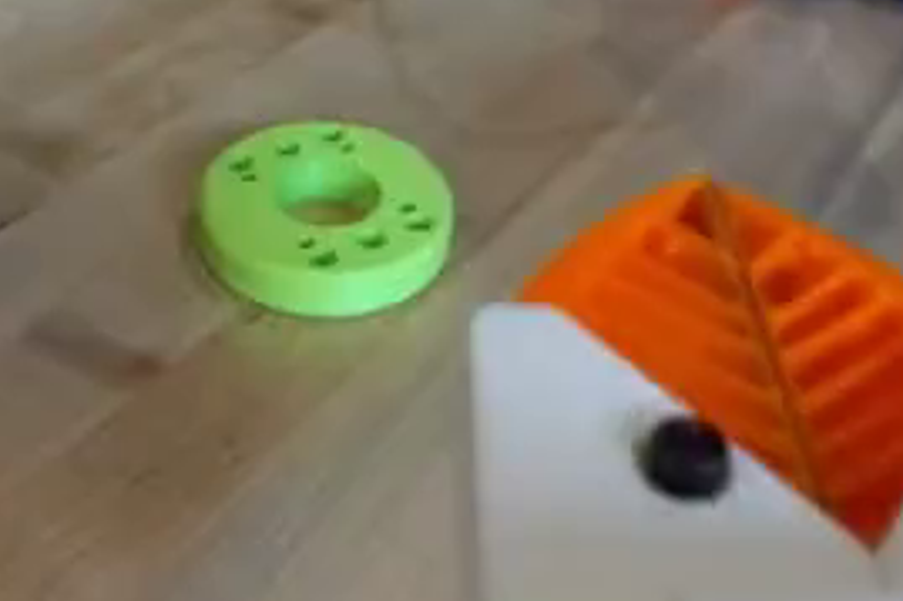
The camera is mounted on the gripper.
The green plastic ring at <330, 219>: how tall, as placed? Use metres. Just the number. 0.020
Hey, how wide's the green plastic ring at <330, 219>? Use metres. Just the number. 0.085
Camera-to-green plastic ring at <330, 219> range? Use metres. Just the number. 0.431
